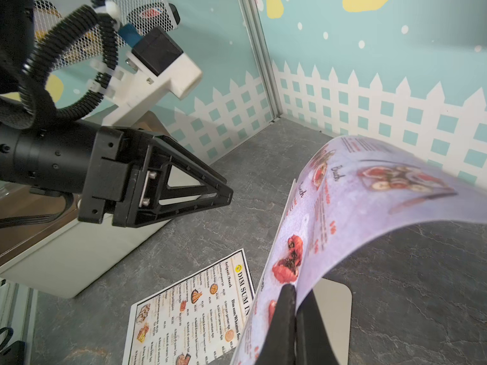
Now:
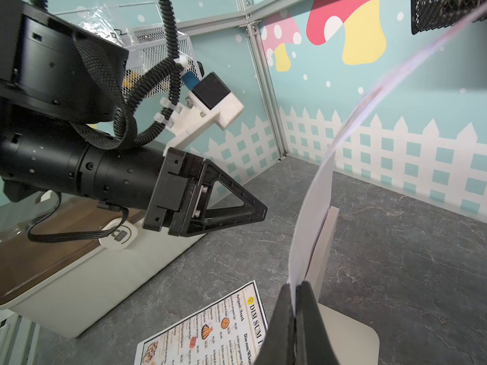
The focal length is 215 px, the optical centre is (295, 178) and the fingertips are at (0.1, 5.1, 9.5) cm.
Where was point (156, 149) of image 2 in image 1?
[96, 123]
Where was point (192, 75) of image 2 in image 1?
[133, 29]
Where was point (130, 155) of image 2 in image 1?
[57, 133]
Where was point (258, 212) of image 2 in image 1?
[222, 195]
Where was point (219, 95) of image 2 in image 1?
[167, 57]
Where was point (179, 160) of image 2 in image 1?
[114, 142]
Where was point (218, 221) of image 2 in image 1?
[174, 208]
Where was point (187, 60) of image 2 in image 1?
[118, 9]
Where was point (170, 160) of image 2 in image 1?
[102, 143]
